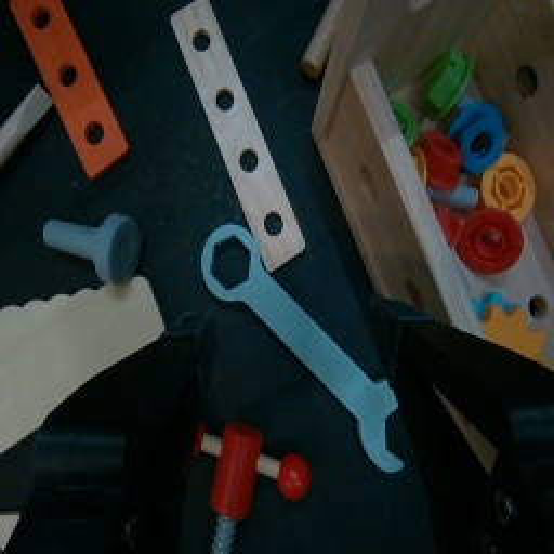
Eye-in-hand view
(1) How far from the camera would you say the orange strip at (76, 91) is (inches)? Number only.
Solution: 8.7
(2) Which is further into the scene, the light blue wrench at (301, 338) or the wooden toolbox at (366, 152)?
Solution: light blue wrench
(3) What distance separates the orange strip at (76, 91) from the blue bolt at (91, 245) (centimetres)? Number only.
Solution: 8.7
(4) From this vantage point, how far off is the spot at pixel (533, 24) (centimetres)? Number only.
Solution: 17.1
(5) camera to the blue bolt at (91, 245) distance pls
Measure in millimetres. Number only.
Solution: 193
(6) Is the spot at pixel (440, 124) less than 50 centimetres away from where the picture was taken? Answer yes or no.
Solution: yes
